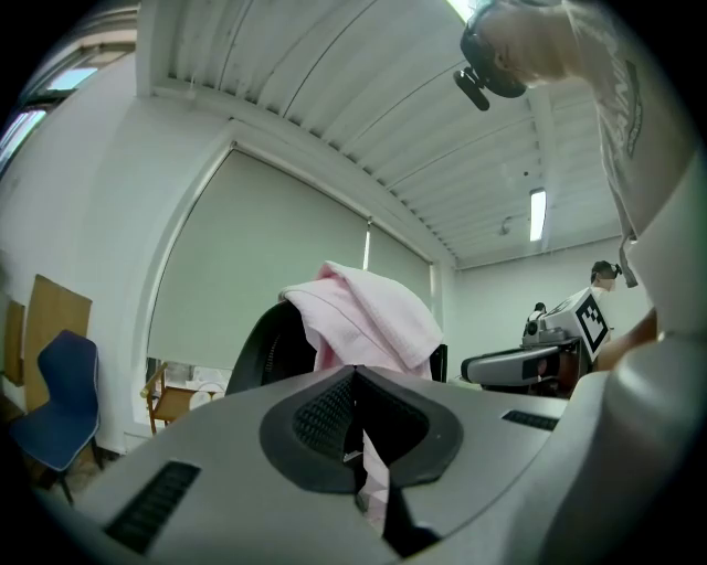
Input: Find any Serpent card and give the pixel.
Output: No Serpent card in view, so I can't say.
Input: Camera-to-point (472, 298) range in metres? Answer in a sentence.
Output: The distance from the camera to point (472, 298) is 3.11 meters.
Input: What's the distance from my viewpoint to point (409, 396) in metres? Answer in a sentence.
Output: Seen from the camera, point (409, 396) lies at a depth of 0.06 meters.
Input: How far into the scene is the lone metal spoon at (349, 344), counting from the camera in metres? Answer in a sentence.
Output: I don't see a lone metal spoon.
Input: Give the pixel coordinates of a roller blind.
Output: (254, 266)
